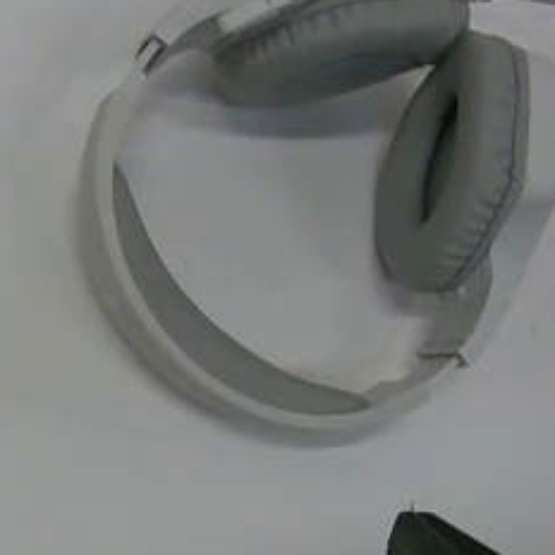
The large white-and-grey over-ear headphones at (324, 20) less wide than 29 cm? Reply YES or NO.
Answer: YES.
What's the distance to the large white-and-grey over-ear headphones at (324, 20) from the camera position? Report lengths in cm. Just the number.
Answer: 37.0
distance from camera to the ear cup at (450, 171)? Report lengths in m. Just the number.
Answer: 0.410
